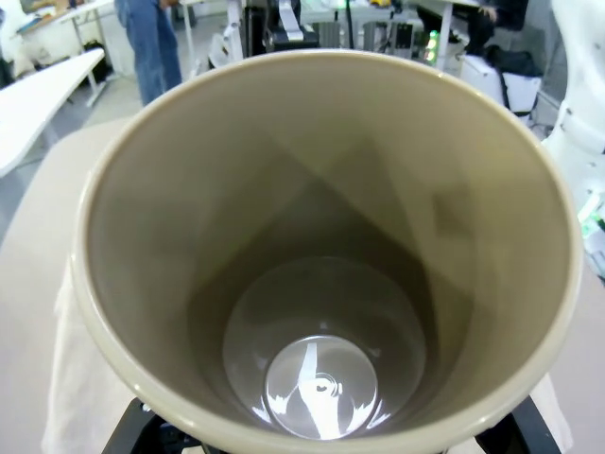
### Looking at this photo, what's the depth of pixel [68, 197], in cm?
33.2 centimeters.

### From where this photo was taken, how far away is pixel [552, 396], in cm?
17.4 centimeters.

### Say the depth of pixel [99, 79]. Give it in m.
2.762 meters.

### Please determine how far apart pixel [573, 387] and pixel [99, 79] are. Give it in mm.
3768 millimeters.

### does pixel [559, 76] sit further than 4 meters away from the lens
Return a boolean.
False

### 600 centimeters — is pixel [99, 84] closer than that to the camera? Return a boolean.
True

